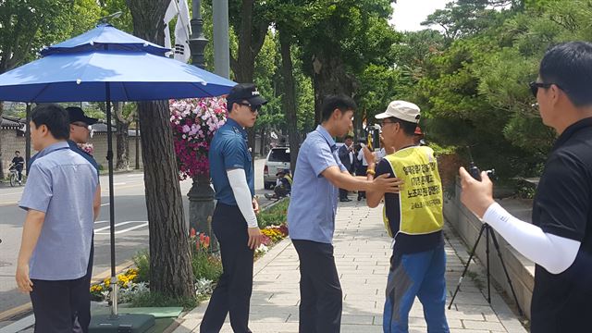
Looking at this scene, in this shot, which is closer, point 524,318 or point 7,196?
point 524,318

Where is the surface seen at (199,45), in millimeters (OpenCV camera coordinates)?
(-1357, -1695, 8492)

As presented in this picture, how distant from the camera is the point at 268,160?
2456 cm

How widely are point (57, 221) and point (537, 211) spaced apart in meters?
2.76

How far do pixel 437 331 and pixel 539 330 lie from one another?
199 centimetres

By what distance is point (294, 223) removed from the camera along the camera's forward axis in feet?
13.7

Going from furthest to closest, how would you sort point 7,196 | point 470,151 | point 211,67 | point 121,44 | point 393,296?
point 211,67, point 7,196, point 470,151, point 121,44, point 393,296

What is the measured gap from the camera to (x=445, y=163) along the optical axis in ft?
36.5

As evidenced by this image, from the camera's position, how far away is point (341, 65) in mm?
24656

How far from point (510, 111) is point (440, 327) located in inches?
150

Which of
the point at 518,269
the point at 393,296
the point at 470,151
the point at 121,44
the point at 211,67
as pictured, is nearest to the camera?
the point at 393,296

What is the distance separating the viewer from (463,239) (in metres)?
10.2

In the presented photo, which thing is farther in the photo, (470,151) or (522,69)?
(470,151)

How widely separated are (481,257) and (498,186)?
3.02 metres

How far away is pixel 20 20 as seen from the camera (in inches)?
1120

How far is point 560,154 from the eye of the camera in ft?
6.65

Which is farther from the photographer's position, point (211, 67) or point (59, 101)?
point (211, 67)

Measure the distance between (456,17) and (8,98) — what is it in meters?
54.8

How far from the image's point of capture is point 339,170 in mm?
4035

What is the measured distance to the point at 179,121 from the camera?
769cm

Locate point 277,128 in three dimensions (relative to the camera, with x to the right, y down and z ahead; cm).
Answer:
(-249, -504, 7944)

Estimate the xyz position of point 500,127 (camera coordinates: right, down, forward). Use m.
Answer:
(2.89, -0.56, 8.54)

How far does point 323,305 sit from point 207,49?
119ft
